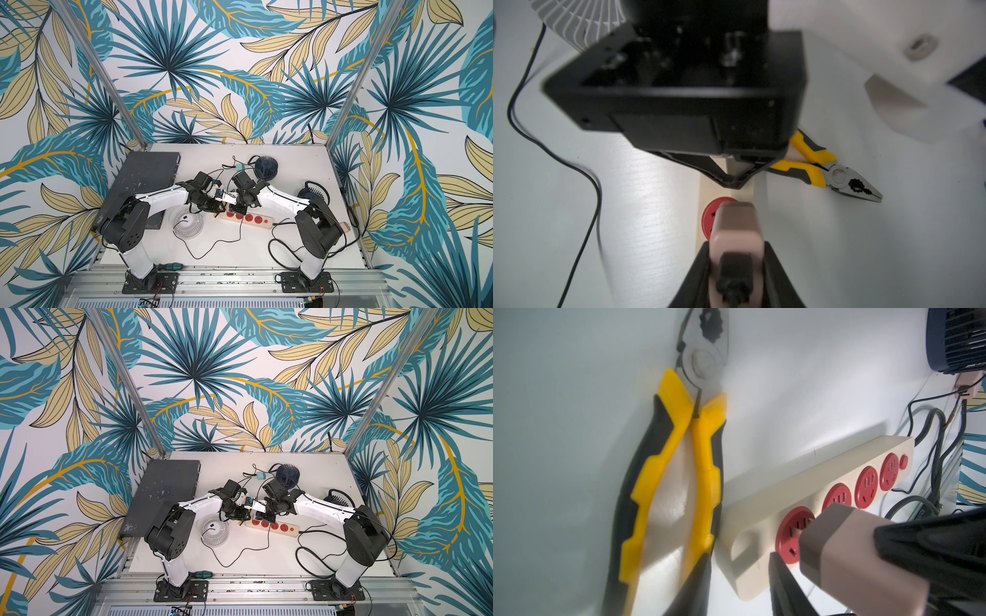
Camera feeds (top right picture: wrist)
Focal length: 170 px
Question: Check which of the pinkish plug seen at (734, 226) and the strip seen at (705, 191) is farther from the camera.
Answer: strip

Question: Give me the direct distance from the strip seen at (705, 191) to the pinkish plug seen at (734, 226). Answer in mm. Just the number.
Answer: 65

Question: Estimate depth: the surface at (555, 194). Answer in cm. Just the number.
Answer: 16.4

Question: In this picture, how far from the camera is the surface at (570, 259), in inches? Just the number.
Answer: 6.3

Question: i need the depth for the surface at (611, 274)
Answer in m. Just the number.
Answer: 0.159

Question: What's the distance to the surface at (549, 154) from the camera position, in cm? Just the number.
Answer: 16.7

